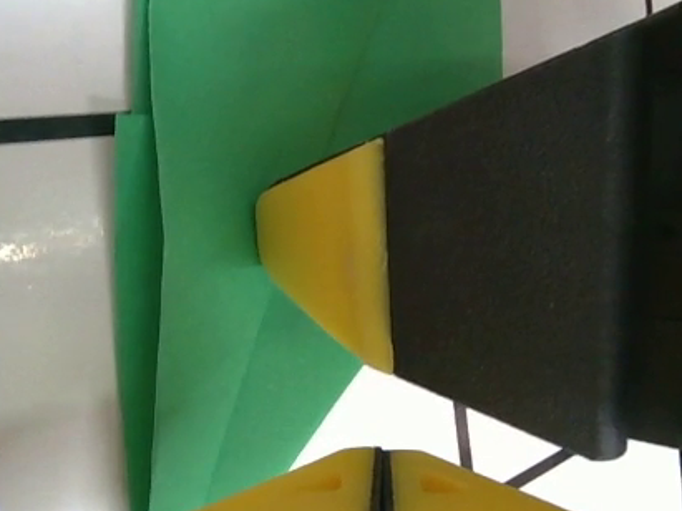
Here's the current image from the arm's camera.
Estimate the true distance between the spot at pixel (204, 219) and the spot at pixel (316, 473). Tell me briefly.

5.6 cm

What distance separates the spot at pixel (316, 473) from the camera? Tell me briefly.

Around 8.2 cm.

farther from camera: the spot at pixel (113, 508) or the spot at pixel (661, 347)? Tell me briefly.

the spot at pixel (113, 508)

Is the spot at pixel (355, 486) nearer the camera than the spot at pixel (204, 219), or is it the reverse? Tell me briefly.

It looks like the spot at pixel (355, 486) is nearer.

Does the spot at pixel (571, 178) appear closer to the camera than the spot at pixel (243, 238) in this picture?

yes

